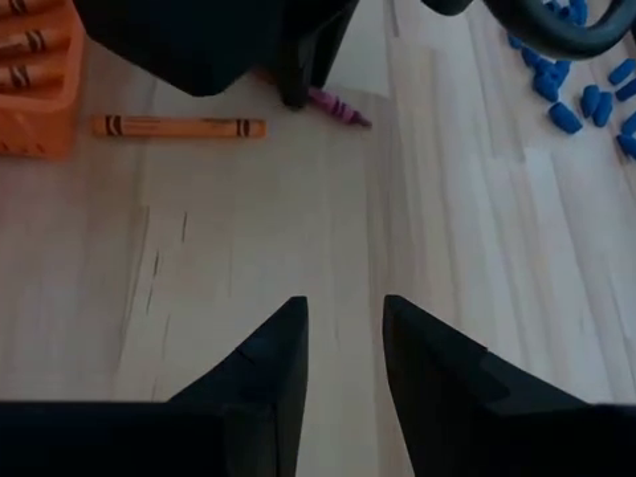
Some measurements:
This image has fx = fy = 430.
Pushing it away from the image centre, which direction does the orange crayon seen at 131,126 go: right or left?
left

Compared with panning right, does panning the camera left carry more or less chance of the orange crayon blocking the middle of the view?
more

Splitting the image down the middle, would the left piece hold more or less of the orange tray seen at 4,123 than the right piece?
more

